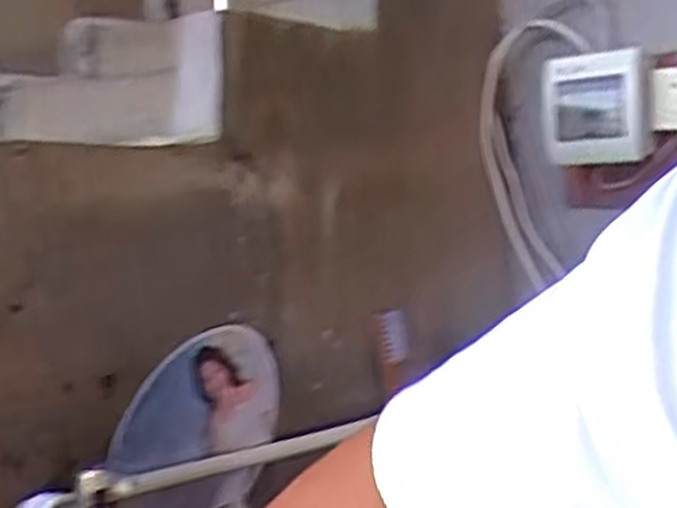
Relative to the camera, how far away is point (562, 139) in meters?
1.25

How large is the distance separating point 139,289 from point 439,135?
0.62 m

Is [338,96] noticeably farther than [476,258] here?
No

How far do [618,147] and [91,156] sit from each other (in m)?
0.81

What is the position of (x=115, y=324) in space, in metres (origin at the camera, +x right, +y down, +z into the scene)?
(-0.210, 0.067, 0.805)

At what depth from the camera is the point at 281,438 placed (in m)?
0.98

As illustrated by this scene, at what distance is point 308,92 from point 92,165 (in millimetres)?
376

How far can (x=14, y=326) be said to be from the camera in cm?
72.2

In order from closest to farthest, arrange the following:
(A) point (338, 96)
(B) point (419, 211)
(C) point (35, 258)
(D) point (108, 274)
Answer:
(C) point (35, 258)
(D) point (108, 274)
(A) point (338, 96)
(B) point (419, 211)

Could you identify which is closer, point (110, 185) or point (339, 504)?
point (339, 504)

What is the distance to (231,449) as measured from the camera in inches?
36.43

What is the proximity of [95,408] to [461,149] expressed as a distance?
2.463 ft

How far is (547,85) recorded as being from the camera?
127.6 cm

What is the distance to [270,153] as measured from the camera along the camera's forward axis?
97.5 cm

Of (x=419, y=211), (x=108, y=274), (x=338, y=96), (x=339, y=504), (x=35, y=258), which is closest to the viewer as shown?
(x=339, y=504)

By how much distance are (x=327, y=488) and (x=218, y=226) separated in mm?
574

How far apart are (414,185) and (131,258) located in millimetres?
558

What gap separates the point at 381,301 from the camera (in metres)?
1.18

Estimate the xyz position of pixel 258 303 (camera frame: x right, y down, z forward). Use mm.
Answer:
(-91, 56, 969)

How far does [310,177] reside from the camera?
1066mm

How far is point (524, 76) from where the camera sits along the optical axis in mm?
1424

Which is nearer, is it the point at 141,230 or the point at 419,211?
the point at 141,230

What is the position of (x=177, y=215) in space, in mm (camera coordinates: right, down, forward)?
(-158, -38, 838)
